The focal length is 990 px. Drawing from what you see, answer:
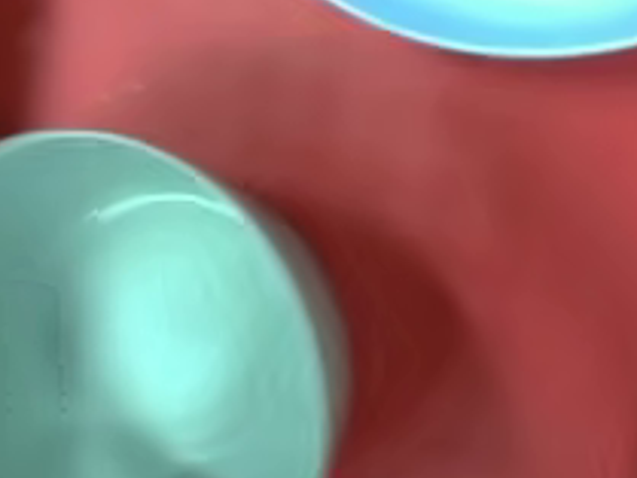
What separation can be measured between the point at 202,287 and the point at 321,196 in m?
0.041

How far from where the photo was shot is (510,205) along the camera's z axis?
0.235 meters

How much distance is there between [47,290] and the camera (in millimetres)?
277

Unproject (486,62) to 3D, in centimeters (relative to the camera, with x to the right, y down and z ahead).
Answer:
(4.1, -4.2, 23.4)

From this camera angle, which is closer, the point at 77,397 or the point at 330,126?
the point at 330,126

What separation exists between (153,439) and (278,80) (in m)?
0.104

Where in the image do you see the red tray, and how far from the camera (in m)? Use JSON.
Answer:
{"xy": [452, 220], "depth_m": 0.240}

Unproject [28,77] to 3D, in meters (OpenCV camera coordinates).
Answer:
(-0.080, -0.045, 0.279)

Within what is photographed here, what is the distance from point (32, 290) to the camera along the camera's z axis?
27.4 centimetres

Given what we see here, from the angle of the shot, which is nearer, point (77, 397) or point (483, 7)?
point (483, 7)

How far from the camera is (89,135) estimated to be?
0.227 metres

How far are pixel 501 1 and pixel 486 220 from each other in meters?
0.052

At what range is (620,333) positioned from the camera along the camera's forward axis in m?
0.228

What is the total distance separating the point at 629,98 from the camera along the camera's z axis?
0.222 metres

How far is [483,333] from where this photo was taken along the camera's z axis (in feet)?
0.788

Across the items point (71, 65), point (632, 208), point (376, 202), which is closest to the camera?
point (632, 208)

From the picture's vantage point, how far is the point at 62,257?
27.4 cm

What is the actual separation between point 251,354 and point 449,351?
5.3 cm
